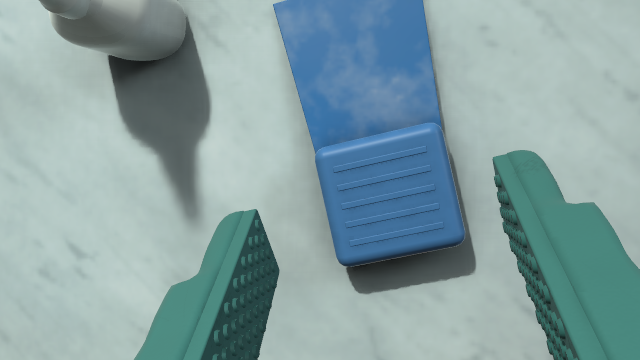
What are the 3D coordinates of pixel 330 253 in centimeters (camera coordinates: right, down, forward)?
(0.4, 2.5, 20.6)

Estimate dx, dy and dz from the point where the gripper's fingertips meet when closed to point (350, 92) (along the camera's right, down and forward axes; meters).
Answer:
(-0.005, -0.038, 0.047)

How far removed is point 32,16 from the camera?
224 millimetres

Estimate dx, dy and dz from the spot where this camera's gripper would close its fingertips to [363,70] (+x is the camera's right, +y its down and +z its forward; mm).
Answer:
(-1, -45, 47)

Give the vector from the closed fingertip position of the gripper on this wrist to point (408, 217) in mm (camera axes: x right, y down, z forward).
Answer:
(13, 2, 36)

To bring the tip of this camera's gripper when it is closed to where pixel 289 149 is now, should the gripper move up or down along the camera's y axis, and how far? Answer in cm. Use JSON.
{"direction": "up", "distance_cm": 2.0}

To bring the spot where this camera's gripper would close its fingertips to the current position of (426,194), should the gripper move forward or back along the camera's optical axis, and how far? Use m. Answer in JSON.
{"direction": "forward", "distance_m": 0.035}

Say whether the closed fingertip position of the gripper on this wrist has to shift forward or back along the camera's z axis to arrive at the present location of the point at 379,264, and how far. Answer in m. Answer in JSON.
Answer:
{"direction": "forward", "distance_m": 0.052}

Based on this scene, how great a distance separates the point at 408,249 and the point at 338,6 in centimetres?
8.3

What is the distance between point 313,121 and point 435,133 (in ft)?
0.135

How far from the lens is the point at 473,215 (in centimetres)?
19.7

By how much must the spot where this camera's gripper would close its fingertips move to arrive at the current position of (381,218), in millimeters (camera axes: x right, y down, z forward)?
(4, 3, 37)

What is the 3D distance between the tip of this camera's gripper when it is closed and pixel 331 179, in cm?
4.3

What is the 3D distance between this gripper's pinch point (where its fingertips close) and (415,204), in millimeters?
39

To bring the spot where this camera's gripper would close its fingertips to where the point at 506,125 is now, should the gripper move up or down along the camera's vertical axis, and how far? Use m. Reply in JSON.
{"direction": "up", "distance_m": 0.027}

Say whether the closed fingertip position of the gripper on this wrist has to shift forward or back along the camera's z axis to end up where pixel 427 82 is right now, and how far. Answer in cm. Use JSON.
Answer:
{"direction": "forward", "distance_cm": 4.3}

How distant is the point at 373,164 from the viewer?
0.621 feet

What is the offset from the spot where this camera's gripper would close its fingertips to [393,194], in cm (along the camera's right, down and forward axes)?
(0.8, -0.5, 3.6)

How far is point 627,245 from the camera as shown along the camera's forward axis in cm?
18.9

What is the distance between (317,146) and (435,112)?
0.040 meters
